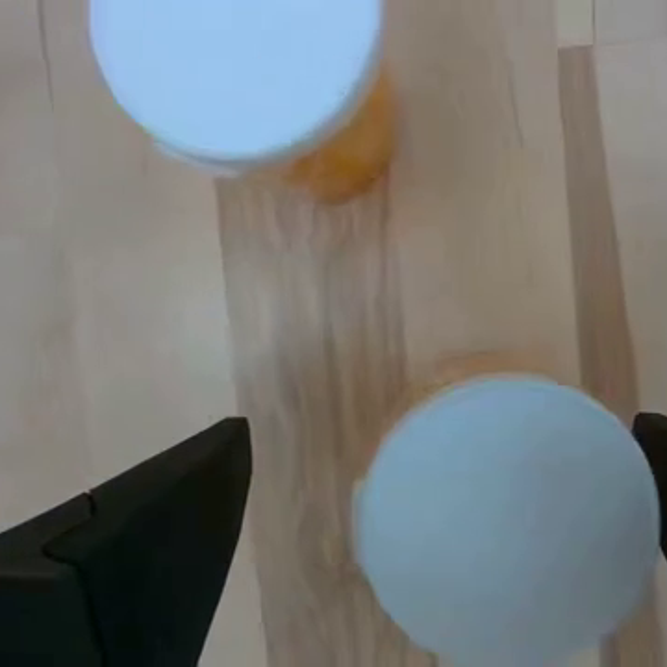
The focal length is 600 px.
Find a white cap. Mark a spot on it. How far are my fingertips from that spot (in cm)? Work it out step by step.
Where the fingertips would meet: at (441, 446), depth: about 11.0 cm
White cap: at (238, 75), depth: about 9.0 cm
Ahead = object depth - fingertip depth = 9.0 - 11.0 = -2.0 cm
Right of the fingertips: about -3.2 cm
Down from the fingertips: about -5.9 cm
Distance = sqrt(ahead^2 + right^2 + down^2) = sqrt((-2.0)^2 + (-3.2)^2 + (-5.9)^2) = 7.0 cm
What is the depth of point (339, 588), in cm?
16.4
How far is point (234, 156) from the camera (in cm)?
9.1
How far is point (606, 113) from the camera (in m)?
0.148
